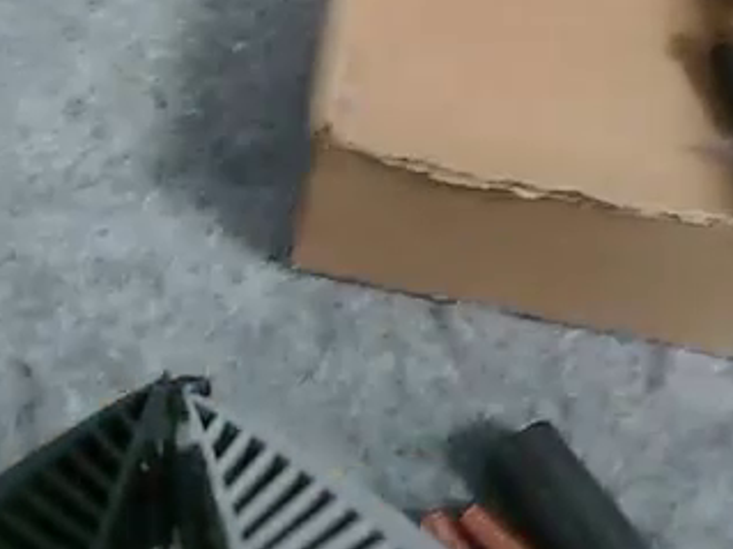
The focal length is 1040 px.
How far does the camera sit from the surface at <171, 102>? Round it.
Roughly 10 in
Let me know the depth of the surface at <467, 472>. Round it.
Roughly 9 in
Straight-line distance, the surface at <171, 102> to the surface at <568, 531>? Round it.
Roughly 6 in
Which is more close to camera, the surface at <267, 453> or the surface at <240, 382>?
The surface at <267, 453>
